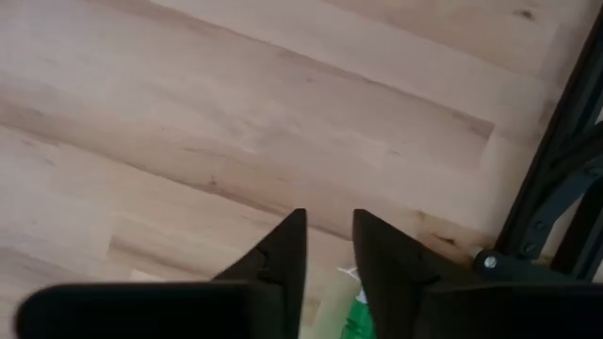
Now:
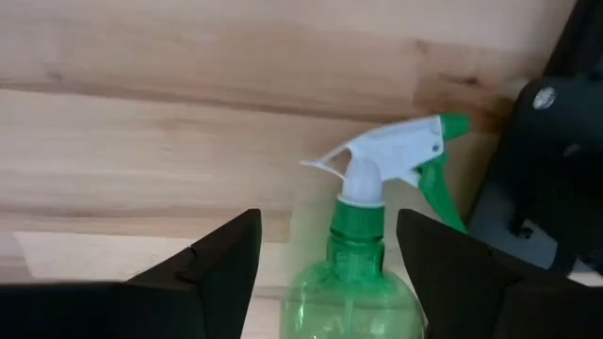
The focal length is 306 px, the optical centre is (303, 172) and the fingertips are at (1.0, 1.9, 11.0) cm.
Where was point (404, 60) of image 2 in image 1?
[409, 220]
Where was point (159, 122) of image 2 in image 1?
[256, 222]
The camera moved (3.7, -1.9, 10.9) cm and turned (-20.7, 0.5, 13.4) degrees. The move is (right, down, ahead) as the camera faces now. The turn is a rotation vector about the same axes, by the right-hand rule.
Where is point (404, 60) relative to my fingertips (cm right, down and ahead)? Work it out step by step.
Same point in image 1: (409, 220)
Lens distortion: small, but the point shifts too little to triangulate reliably
Depth: about 16.3 cm
Right of the camera = (x - centre x) * depth / focal length = (404 - 303) * 16.3 / 306 = 5.4 cm
Down from the camera = (y - centre y) * depth / focal length = (60 - 172) * 16.3 / 306 = -6.0 cm
Offset = (right, down, depth) - fingertips = (5.4, -6.0, 16.3) - (1.0, 1.9, 11.0) = (4.4, -7.9, 5.3) cm
If I closed now, would that point be between the fingertips? no
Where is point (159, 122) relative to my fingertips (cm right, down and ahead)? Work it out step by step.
Same point in image 1: (256, 222)
Lens distortion: small
Corrected for the turn = (256, 222) rotated by (20.7, -0.5, -13.4) degrees = (253, 121)
Parallax in x = 253 - 159 = 94 px
Pixels from centre = 253 - 303 = -50 px
Depth = (focal length * move right - pixels from centre * move ahead) / parallax = (306 * 3.7 - (-50) * 10.9) / 94 = (1132.2 - (-545)) / 94 = 1677.2 / 94 = 17.8 cm
Right of the camera = (x - centre x) * depth / focal length = (159 - 303) * 17.8 / 306 = -8.4 cm
Down from the camera = (y - centre y) * depth / focal length = (122 - 172) * 17.8 / 306 = -2.9 cm
Offset = (right, down, depth) - fingertips = (-8.4, -2.9, 17.8) - (1.0, 1.9, 11.0) = (-9.4, -4.8, 6.8) cm
If I closed now, would that point be between the fingertips? no
